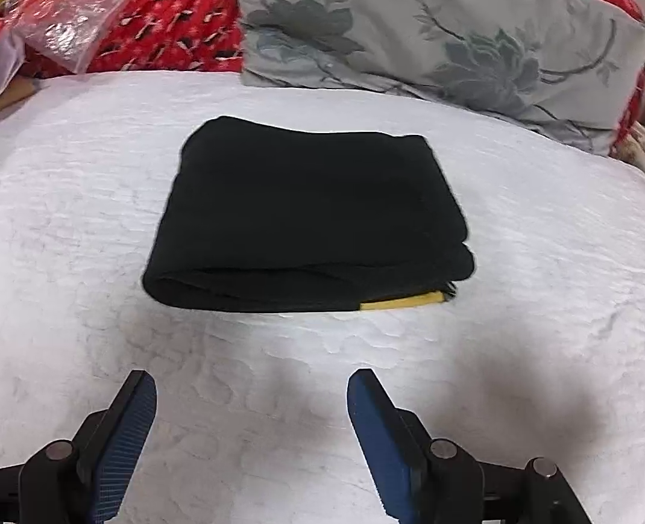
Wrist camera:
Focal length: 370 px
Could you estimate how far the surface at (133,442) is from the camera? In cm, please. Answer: 8.1
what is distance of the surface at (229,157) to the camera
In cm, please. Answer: 24.2
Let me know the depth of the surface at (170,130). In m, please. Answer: 0.369
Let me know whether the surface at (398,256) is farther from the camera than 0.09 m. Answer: Yes
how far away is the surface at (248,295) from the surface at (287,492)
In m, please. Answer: 0.115
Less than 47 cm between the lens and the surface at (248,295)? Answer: Yes
